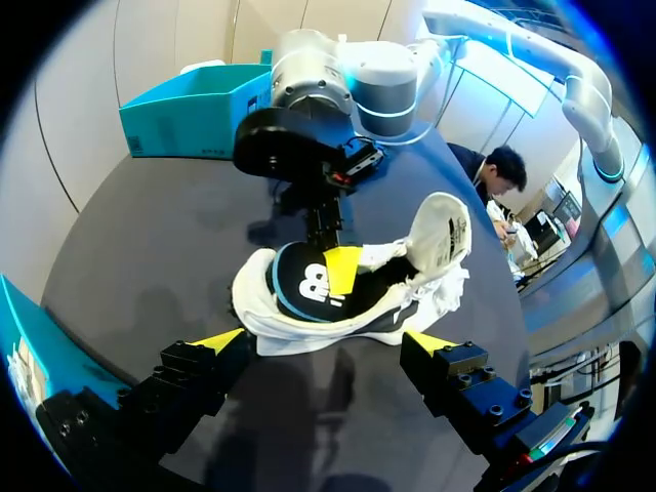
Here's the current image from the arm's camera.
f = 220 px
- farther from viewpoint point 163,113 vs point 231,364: point 163,113
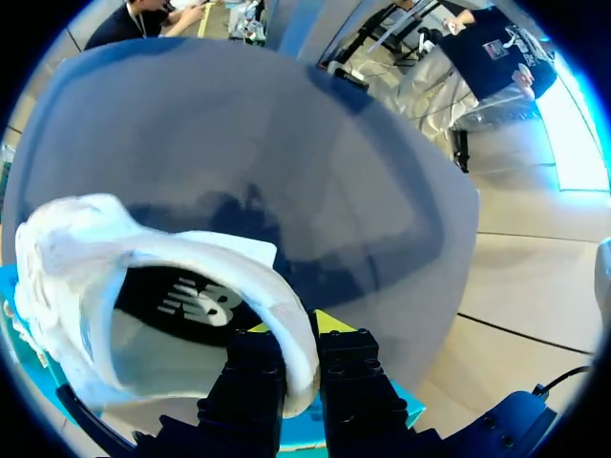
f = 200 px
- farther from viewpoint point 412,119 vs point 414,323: point 412,119
